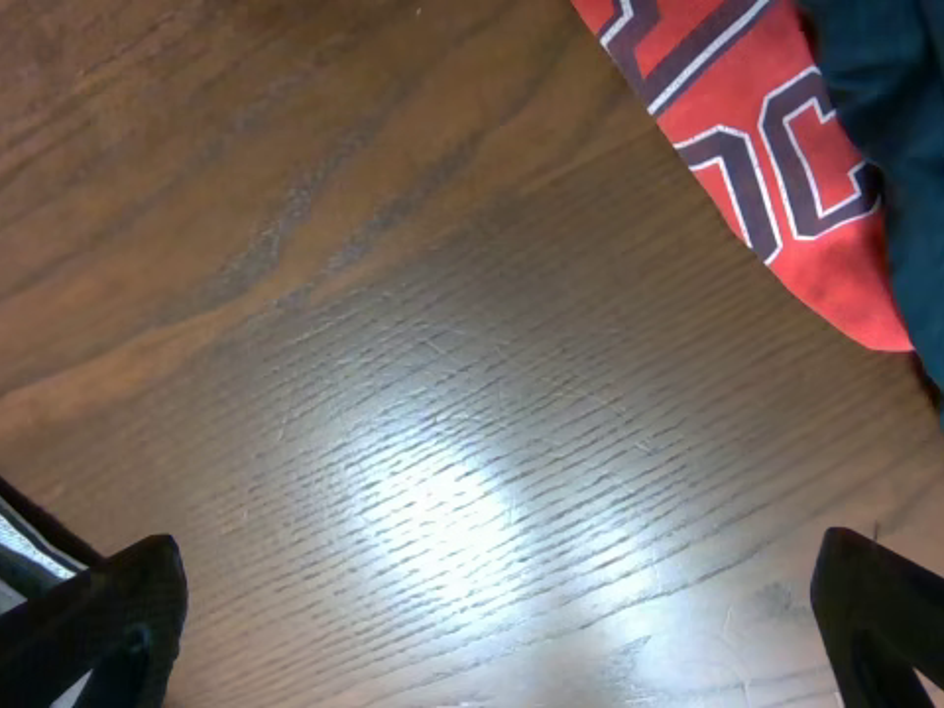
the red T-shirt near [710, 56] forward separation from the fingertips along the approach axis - 12.5 centimetres.
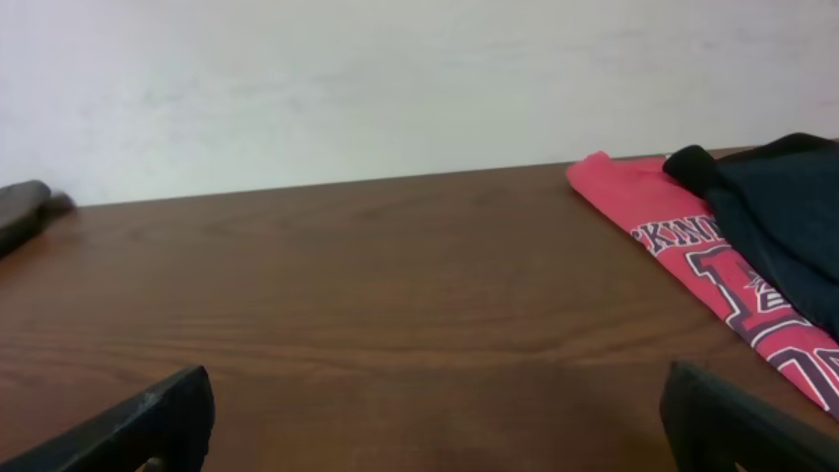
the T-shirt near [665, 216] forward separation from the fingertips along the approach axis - 34.9 centimetres.
